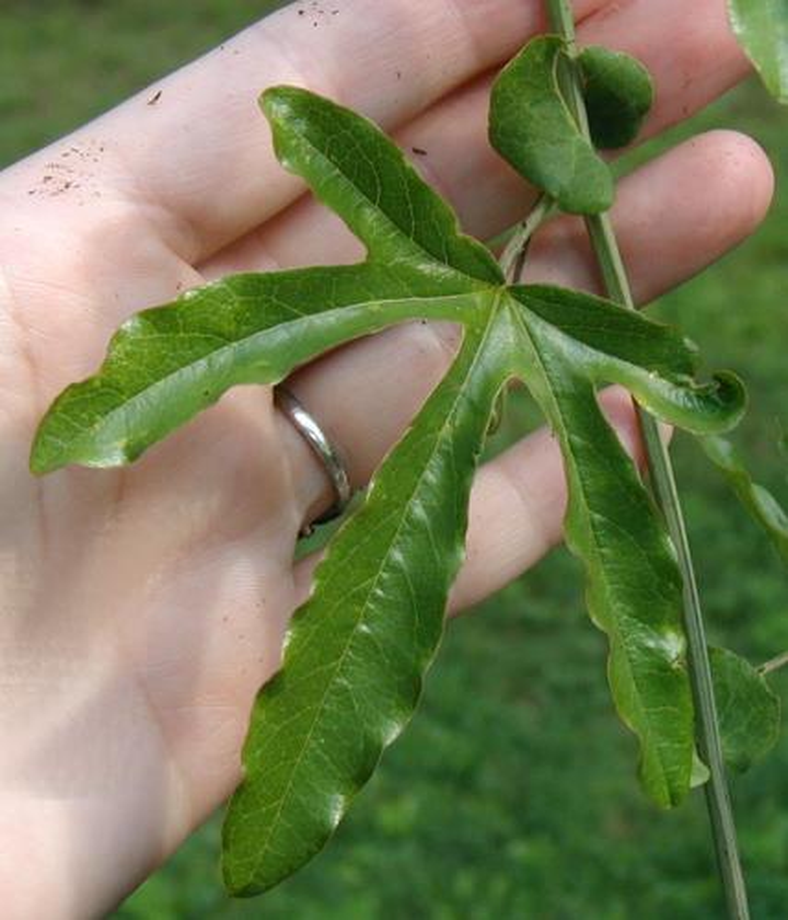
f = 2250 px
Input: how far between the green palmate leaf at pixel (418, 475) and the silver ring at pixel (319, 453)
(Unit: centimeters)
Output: Looks like 5.6 centimeters.
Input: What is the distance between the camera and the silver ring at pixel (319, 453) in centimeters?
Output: It's 31.9 centimeters away.
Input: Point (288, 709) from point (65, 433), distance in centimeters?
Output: Best guess: 4.1 centimeters.
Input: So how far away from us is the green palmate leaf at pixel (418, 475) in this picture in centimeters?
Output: The camera is 26.5 centimeters from the green palmate leaf at pixel (418, 475).
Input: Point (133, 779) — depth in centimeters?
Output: Estimated at 30.5 centimeters.
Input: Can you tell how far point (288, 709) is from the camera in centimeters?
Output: 25.9 centimeters from the camera.
